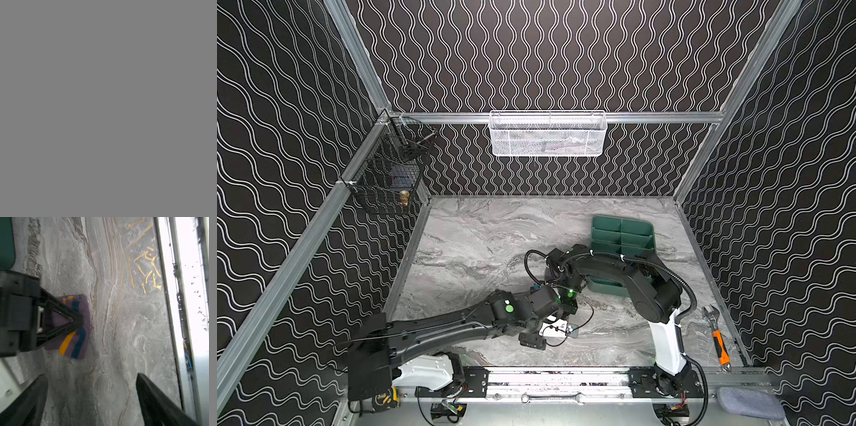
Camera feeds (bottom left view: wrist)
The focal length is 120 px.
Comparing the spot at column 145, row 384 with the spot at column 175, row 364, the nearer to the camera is the spot at column 145, row 384.
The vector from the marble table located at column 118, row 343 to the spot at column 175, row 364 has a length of 8.4 cm.
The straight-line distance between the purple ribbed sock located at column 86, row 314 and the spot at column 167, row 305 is 11.9 cm.
